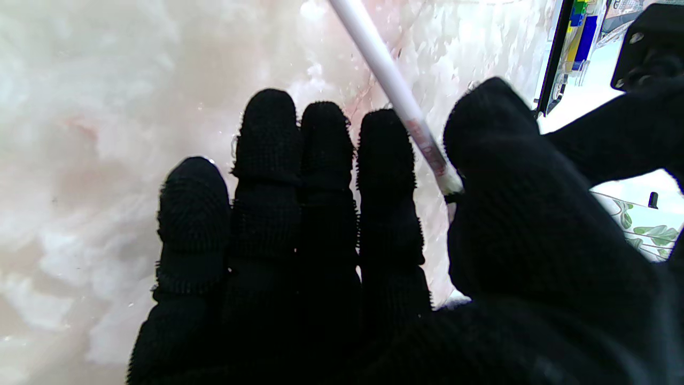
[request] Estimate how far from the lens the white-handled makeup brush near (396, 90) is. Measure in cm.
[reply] The camera is 8 cm from the white-handled makeup brush near (396, 90).
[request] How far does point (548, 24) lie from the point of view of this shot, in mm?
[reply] Point (548, 24) sits about 578 mm away.
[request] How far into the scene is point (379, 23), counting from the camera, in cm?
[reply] About 21 cm from the camera.
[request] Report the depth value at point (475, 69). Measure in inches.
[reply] Roughly 14 in from the viewpoint.
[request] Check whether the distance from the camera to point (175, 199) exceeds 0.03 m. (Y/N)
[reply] Y
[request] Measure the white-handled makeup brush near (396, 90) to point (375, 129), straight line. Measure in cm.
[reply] Best guess: 2 cm.
